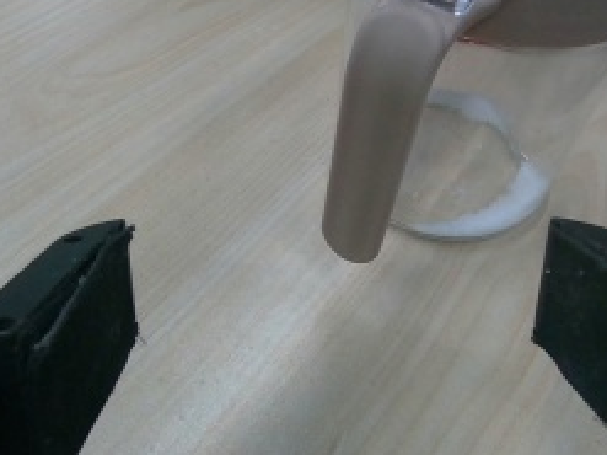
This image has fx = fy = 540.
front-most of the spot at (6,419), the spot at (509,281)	the spot at (6,419)
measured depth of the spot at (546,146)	16 centimetres
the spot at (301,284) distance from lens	17 centimetres
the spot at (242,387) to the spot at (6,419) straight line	9 centimetres
